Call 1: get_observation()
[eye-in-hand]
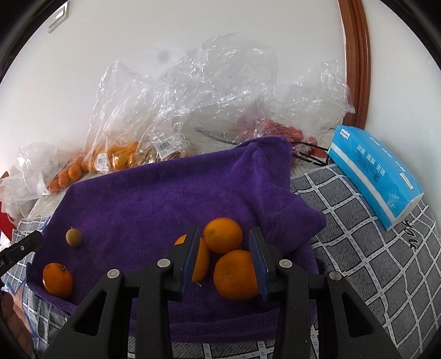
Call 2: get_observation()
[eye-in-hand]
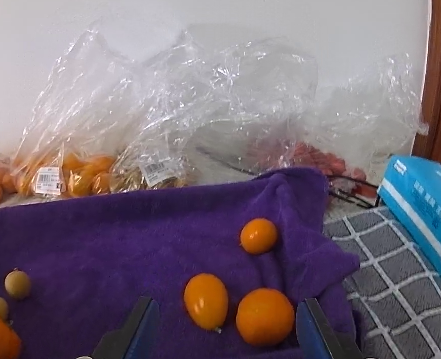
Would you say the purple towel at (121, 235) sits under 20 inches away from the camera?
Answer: Yes.
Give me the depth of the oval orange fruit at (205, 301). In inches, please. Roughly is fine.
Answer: 8 inches or so.
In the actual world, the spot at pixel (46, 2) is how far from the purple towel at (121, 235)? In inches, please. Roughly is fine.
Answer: That's roughly 15 inches.
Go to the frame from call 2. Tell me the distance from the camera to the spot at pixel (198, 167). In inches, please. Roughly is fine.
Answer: The camera is 15 inches from the spot at pixel (198, 167).
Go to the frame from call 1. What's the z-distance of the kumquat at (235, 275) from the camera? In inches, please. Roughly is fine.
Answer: I'd estimate 4 inches.
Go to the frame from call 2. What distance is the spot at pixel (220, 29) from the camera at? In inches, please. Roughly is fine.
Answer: The camera is 17 inches from the spot at pixel (220, 29).
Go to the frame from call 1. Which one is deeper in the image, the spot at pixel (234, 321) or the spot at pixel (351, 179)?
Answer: The spot at pixel (351, 179) is further.
